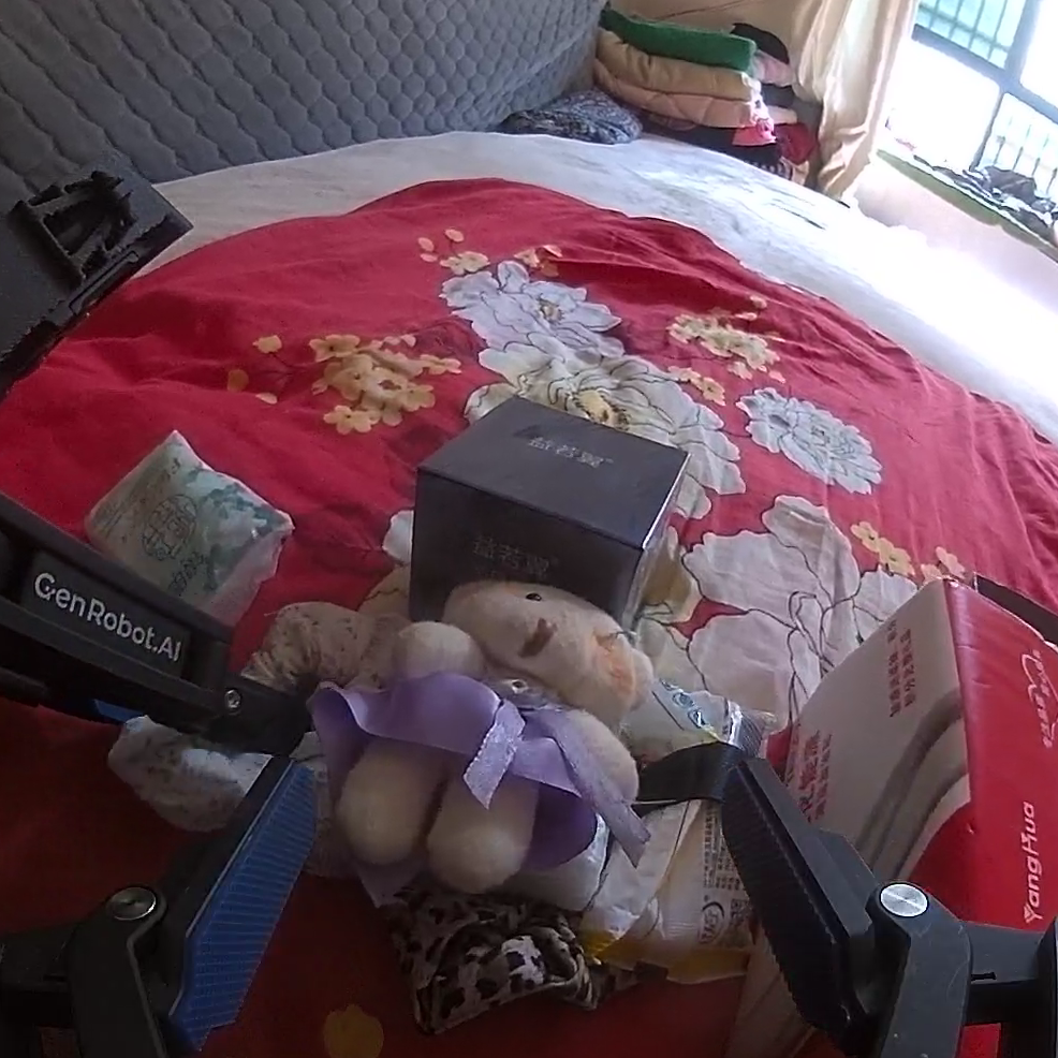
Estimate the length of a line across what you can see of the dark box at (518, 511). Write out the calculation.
True size ~ 7.8 cm
Endpoints: (415, 506), (665, 520)
Size in the image = sqrt((665 - 415)**2 + (520 - 506)**2) = 250 px
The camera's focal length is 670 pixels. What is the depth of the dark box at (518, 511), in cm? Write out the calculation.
Distance = focal length * true size / size in the image = 670 * 7.8 / 250 = 20.9 cm
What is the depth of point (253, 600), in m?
0.224
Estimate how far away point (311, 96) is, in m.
0.683
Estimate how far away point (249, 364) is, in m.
0.325
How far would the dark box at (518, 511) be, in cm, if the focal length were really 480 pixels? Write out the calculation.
Distance = focal length * true size / size in the image = 480 * 7.8 / 250 = 15.0 cm
